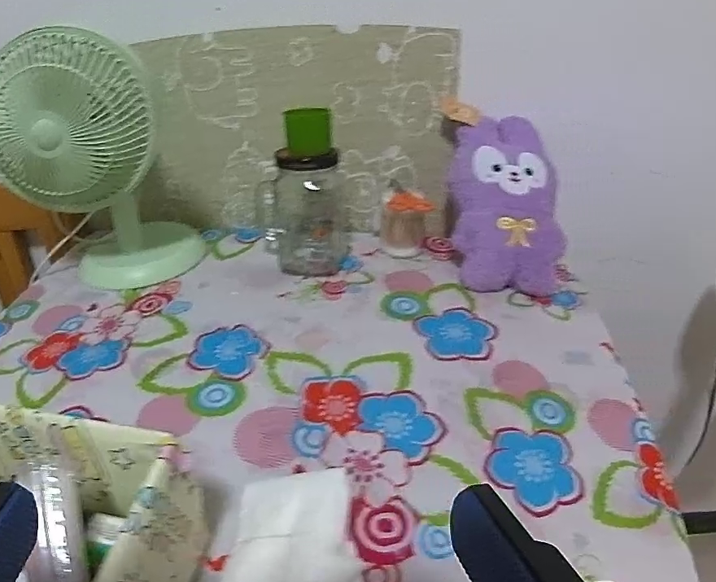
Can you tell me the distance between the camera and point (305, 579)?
0.224 meters

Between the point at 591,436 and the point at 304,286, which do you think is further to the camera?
the point at 304,286

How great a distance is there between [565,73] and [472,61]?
0.419ft

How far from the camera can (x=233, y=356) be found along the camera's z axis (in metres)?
0.444

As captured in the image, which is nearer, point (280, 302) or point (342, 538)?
point (342, 538)

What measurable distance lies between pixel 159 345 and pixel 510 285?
0.390 meters

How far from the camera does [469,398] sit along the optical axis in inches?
16.02

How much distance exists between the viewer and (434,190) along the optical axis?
2.194 ft

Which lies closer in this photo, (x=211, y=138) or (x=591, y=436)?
(x=591, y=436)

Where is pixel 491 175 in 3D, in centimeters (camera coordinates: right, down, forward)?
(15.7, -13.3, 55.5)

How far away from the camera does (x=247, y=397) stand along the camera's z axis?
1.303 ft

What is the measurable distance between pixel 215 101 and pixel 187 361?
0.375 metres

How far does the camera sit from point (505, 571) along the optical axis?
0.086m

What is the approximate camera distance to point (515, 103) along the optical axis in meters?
0.603

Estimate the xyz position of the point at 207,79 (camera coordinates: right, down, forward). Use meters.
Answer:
(-0.187, -0.289, 0.609)

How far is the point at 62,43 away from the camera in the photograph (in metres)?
0.381

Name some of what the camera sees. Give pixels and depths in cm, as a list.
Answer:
- pale yellow fabric box (133,568): 17.1 cm

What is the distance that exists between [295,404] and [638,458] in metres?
0.290
